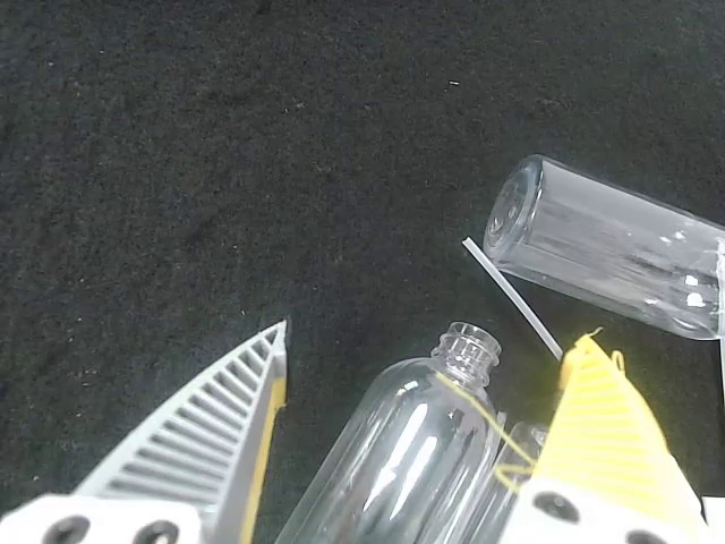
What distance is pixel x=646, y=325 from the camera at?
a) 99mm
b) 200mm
b) 200mm

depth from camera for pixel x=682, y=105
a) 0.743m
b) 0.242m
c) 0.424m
b) 0.242m

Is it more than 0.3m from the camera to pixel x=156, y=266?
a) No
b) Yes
a) No

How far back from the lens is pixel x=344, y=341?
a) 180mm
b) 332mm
a) 180mm

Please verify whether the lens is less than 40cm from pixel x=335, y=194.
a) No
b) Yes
b) Yes

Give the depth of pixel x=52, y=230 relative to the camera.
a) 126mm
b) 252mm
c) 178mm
c) 178mm

